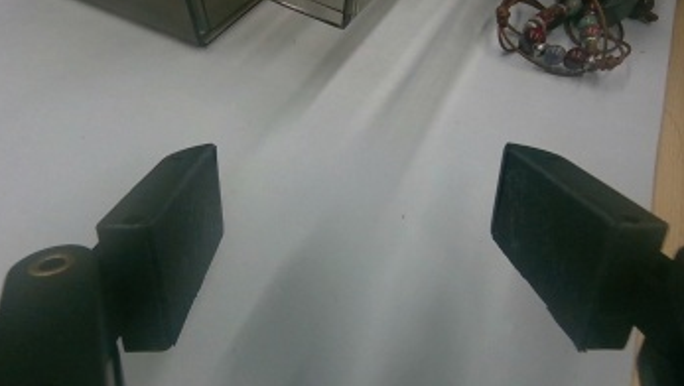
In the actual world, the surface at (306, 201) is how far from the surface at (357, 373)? 5.4 centimeters
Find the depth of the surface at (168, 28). 17.9 centimeters
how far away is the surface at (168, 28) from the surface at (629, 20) 21.3 centimeters
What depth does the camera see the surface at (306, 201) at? 13.7 centimeters
